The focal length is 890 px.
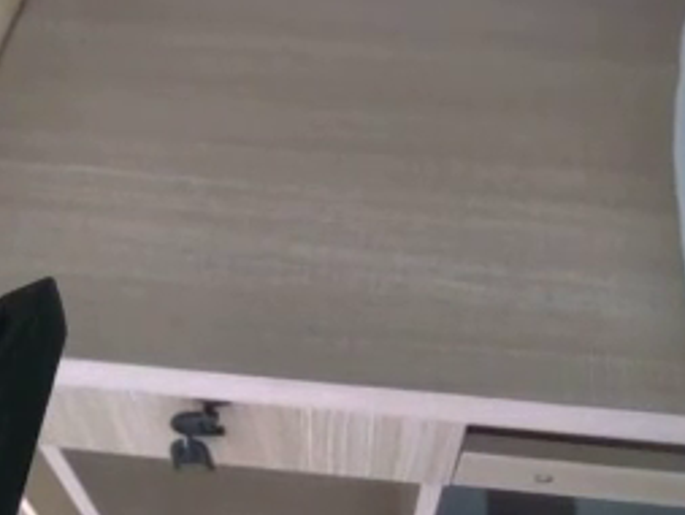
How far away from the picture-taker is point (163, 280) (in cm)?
46.6

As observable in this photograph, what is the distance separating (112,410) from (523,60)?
0.335 metres

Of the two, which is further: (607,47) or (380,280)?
(607,47)

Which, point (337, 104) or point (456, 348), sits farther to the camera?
point (337, 104)

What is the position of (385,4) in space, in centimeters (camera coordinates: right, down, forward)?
(2.8, -16.7, 61.4)

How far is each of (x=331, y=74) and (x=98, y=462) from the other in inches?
14.16

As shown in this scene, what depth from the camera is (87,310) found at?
45.3 centimetres

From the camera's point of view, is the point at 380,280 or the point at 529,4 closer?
the point at 380,280

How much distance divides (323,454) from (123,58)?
278 mm

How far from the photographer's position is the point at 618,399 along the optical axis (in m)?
0.433

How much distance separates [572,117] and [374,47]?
13.3cm

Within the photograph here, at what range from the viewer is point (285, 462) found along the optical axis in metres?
0.544

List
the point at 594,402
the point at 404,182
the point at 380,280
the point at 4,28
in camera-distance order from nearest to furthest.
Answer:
the point at 594,402 < the point at 380,280 < the point at 404,182 < the point at 4,28

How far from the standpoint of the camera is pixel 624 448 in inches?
20.30

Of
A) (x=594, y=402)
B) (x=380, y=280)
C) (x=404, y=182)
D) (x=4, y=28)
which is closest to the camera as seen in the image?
(x=594, y=402)

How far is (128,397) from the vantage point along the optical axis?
1.549 feet

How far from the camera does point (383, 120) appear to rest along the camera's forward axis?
1.794 feet

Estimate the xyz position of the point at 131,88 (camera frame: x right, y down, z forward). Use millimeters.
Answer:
(-130, -102, 556)

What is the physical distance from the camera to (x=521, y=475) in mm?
538

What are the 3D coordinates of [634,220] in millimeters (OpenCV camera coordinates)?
(163, -19, 506)

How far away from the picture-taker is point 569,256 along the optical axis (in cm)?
48.8

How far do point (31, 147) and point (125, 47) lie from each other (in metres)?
0.099

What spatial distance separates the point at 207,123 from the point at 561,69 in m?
0.226
